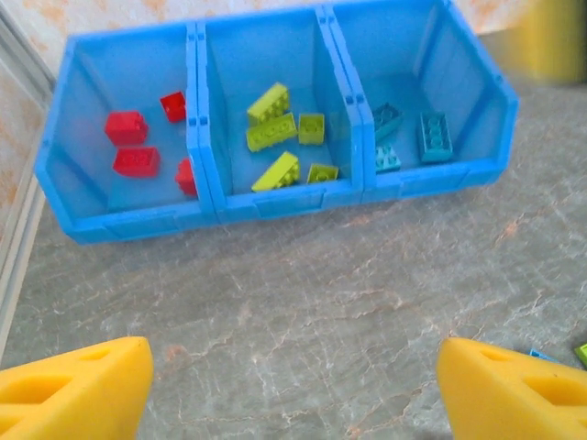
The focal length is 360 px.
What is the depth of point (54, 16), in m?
0.51
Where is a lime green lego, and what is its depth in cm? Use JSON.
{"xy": [271, 104], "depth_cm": 46.1}
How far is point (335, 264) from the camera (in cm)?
38.6
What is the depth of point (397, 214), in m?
0.41
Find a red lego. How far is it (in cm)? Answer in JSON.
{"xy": [127, 128], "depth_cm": 45.4}
